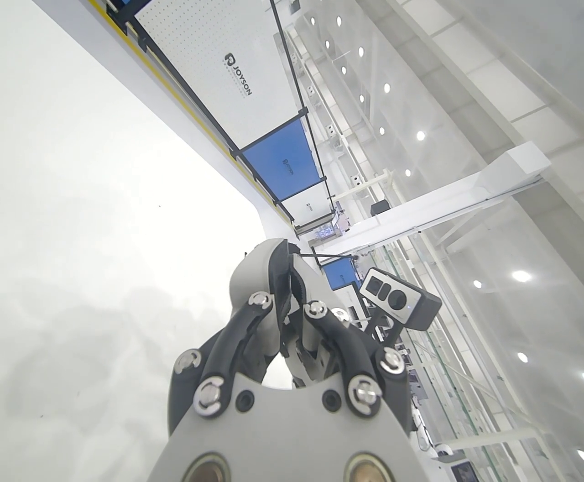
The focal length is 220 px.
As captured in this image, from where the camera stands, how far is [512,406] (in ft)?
12.260

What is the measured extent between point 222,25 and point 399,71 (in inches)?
164.12

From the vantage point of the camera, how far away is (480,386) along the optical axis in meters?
4.229

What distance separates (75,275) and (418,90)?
544.0 cm

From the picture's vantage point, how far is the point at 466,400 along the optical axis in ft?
14.663

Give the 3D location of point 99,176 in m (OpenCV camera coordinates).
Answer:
(-0.220, -0.091, 0.235)

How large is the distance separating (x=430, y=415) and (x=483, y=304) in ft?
9.478

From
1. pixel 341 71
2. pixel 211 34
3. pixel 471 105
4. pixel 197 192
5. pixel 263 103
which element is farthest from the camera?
pixel 341 71

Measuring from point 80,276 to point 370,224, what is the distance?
4.321m

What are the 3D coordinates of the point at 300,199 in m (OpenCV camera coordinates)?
(0.224, -0.973, 3.653)

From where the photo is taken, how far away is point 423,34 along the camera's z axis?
313.2cm

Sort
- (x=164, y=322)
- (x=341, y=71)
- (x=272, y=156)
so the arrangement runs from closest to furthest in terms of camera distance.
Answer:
(x=164, y=322)
(x=272, y=156)
(x=341, y=71)

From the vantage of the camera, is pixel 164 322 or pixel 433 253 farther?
pixel 433 253

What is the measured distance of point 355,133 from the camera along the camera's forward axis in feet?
18.618

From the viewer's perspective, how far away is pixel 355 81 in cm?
535.3

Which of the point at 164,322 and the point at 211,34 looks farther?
the point at 211,34

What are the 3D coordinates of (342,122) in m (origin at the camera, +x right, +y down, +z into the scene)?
(1.559, -3.789, 5.848)

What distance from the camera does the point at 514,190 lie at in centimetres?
276.2

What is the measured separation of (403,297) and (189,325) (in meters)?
0.257

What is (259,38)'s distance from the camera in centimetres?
154.2

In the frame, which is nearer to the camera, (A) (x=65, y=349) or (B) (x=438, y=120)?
(A) (x=65, y=349)

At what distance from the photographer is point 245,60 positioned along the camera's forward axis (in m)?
1.654

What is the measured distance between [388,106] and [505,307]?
15.561ft
